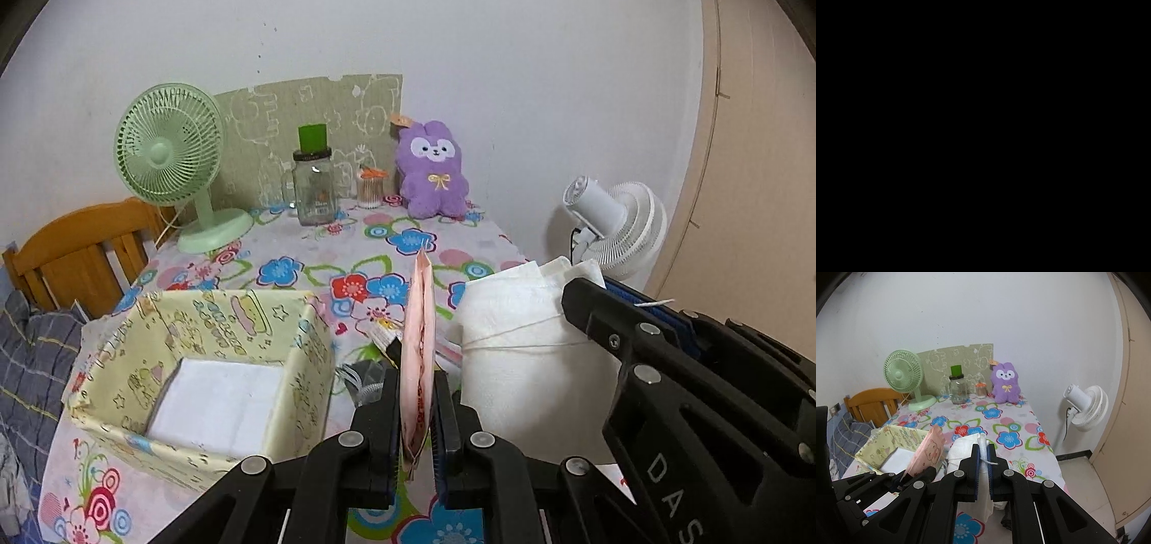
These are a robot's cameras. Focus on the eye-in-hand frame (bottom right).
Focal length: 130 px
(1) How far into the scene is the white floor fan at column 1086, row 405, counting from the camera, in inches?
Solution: Approx. 20.9 inches.
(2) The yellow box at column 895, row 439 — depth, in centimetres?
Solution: Approx. 34.4 centimetres.
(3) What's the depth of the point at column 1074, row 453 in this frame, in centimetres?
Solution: Approx. 101.7 centimetres.
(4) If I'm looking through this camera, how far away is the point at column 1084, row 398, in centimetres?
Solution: Approx. 52.8 centimetres.
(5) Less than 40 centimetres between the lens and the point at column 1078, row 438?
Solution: No.
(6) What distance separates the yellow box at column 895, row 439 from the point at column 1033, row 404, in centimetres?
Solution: Approx. 75.0 centimetres.
